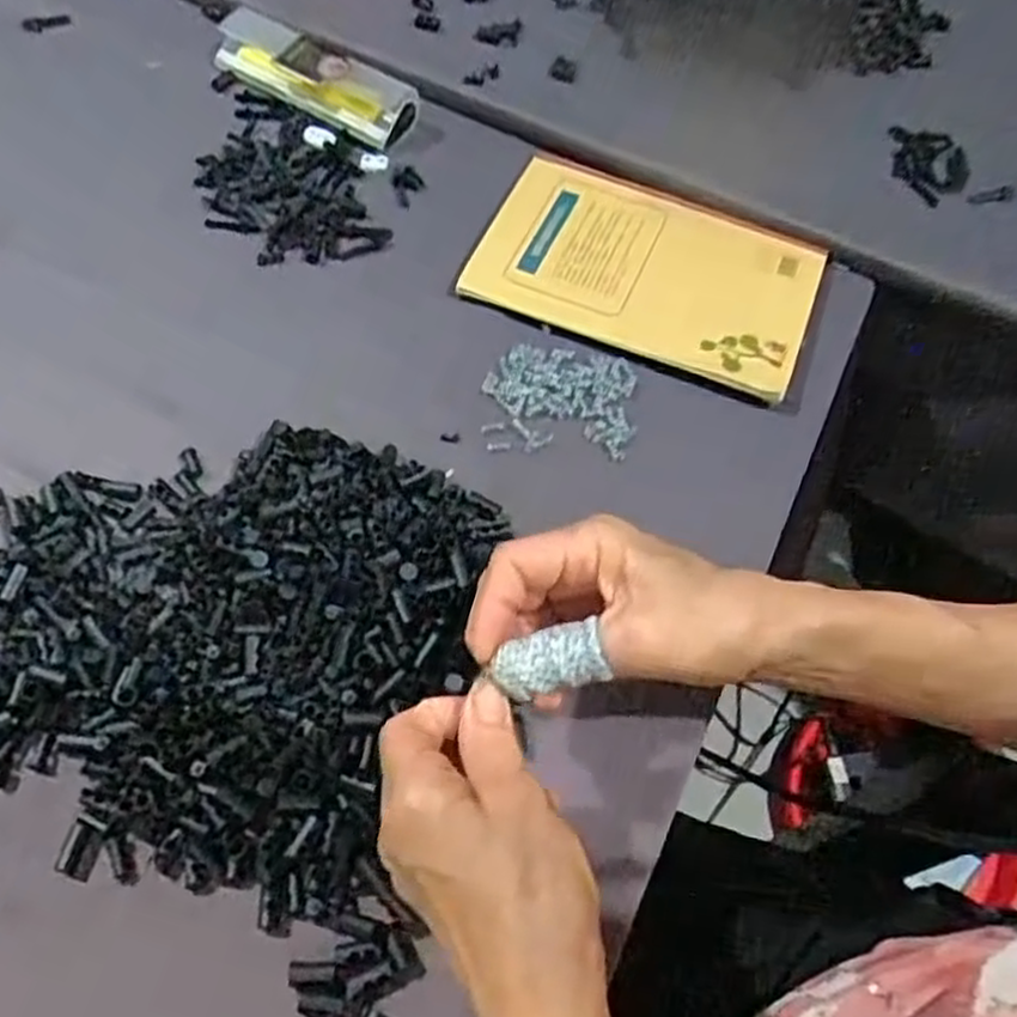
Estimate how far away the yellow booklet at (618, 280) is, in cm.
56.5
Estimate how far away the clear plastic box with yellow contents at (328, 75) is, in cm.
63.9
